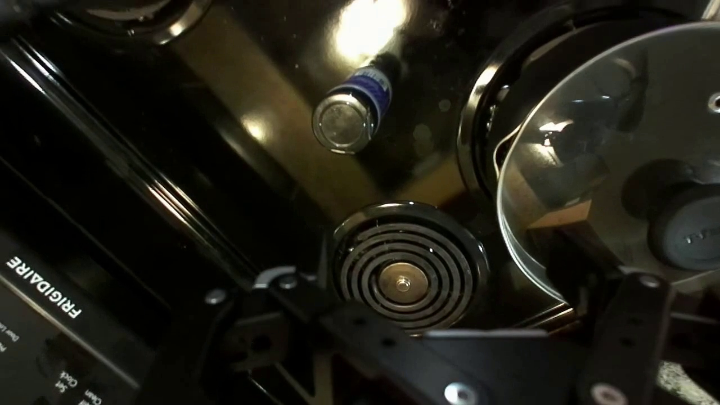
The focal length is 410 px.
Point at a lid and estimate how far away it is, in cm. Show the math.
Position in the image: (343, 122)
Endpoints: (319, 104), (366, 143)
Size in pixels = √((366 - 319)² + (143 - 104)²) = 61 px
Physical size ≈ 4.1 cm
Distance from the camera = focal length · physical size / size in pixels = 410 · 4.1 / 61 = 27.6 cm
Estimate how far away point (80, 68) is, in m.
0.412
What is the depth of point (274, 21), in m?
0.362
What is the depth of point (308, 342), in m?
0.097
